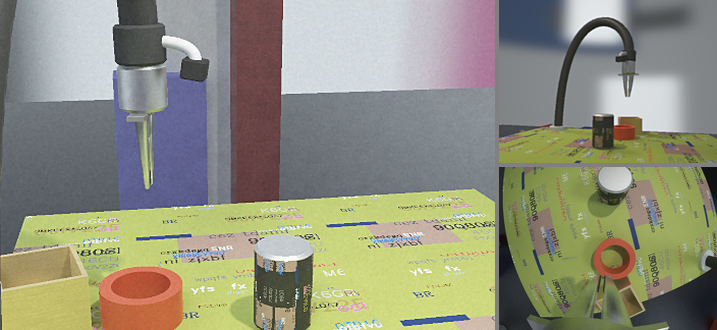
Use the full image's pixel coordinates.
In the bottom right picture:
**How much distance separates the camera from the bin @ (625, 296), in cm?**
33.6 cm

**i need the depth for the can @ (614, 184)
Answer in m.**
0.184 m

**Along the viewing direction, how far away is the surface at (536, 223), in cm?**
30.1 cm

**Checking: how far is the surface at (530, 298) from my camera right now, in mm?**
346 mm

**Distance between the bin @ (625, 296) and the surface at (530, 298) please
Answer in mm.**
393 mm

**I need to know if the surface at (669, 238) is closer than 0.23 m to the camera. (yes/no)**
no

